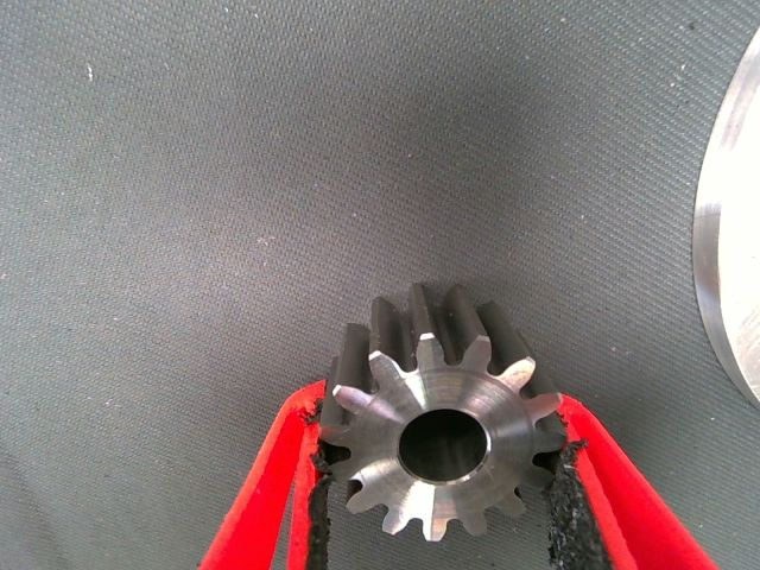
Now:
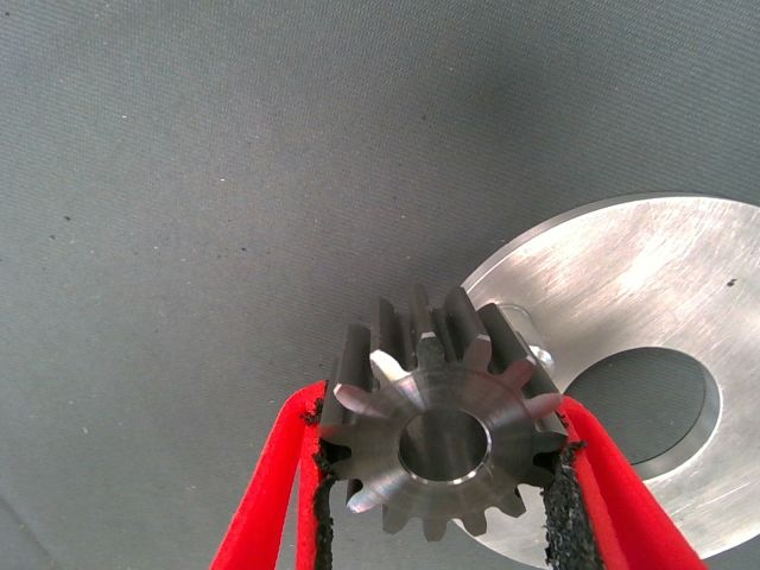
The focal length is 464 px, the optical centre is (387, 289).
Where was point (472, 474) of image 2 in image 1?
moved
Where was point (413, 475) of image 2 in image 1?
moved
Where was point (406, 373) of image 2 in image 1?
moved
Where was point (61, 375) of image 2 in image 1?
out of view
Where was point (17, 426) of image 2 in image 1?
out of view
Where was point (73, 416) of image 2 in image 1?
[87, 51]
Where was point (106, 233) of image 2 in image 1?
out of view
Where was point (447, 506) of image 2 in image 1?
moved
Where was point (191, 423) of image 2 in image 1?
[320, 105]
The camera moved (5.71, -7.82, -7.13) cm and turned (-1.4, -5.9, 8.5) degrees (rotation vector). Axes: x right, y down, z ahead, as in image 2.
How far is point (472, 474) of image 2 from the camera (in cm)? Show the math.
In image 1: it moved, so can't triangulate
Depth by eye ≈ 7.9 cm
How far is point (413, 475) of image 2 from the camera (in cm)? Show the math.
In image 1: it moved, so can't triangulate
Depth by eye ≈ 7.9 cm
